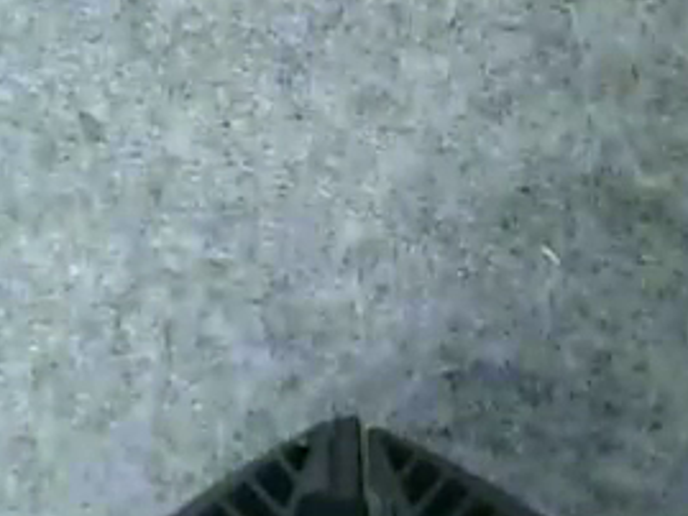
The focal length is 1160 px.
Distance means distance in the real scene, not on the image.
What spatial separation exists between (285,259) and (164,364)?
1.7 cm

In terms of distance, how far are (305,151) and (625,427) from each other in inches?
1.85

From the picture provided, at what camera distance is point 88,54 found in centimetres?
13.1

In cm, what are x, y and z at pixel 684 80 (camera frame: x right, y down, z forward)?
(3.9, -2.1, 13.2)

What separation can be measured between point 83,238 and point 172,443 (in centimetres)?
2.4

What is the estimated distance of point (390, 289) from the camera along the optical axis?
12.9 centimetres

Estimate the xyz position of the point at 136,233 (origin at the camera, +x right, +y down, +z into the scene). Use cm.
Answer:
(-2.2, -0.3, 12.7)

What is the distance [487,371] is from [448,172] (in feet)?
0.07

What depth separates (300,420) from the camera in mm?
126

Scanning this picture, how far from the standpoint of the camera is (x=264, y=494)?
0.11 m

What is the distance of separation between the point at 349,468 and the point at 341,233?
0.089 feet

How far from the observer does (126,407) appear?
12.4cm

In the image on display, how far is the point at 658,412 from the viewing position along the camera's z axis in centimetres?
12.7

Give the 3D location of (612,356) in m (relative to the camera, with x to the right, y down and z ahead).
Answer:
(0.030, 0.011, 0.128)

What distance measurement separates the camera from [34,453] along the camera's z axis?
12.3cm

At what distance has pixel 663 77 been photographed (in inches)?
5.21

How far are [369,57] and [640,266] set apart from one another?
0.128 ft

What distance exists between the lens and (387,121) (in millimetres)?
132
